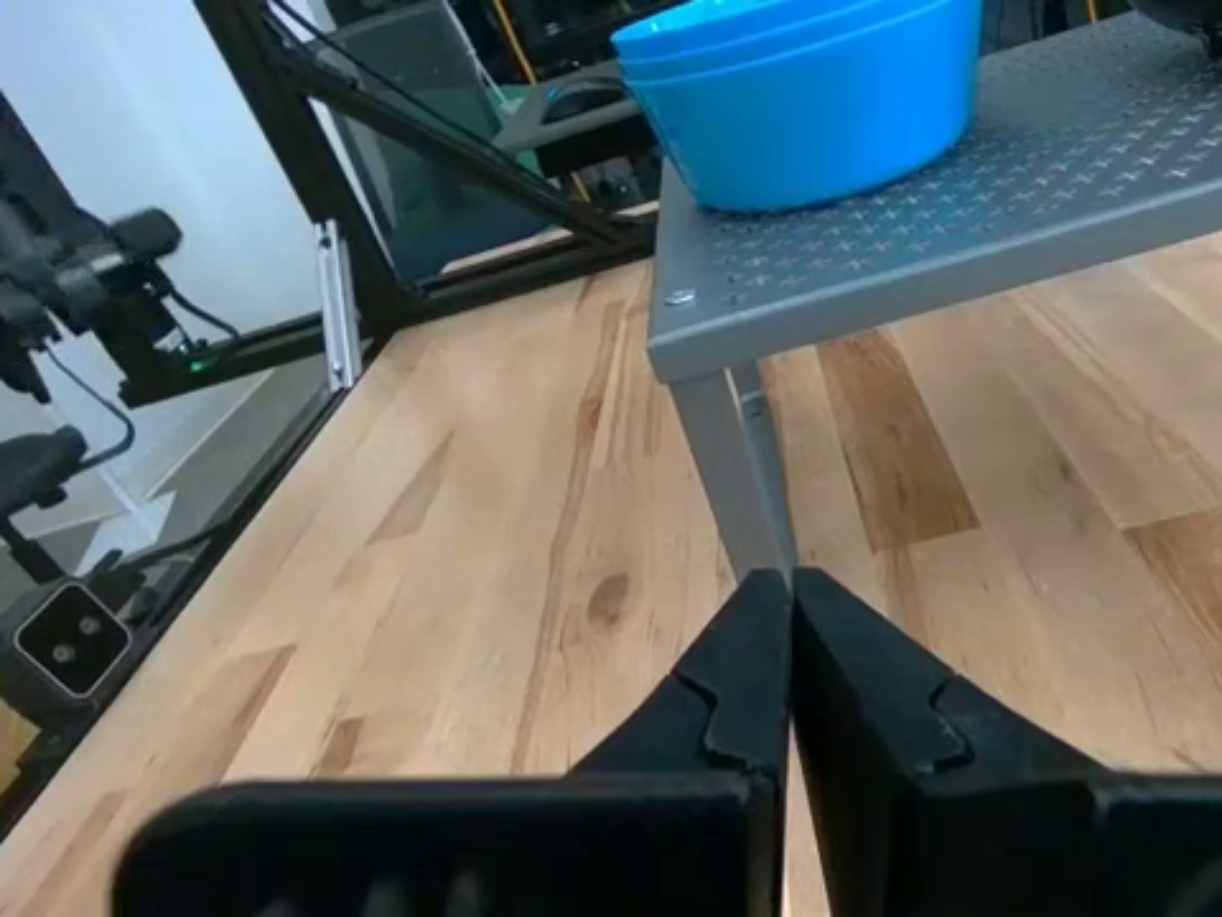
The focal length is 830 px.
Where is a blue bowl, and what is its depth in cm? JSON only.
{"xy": [793, 128], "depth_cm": 23.6}
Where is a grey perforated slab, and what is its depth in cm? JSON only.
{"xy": [1139, 143], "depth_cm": 22.7}
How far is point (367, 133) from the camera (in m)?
0.764
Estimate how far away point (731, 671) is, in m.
0.074
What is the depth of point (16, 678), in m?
0.365
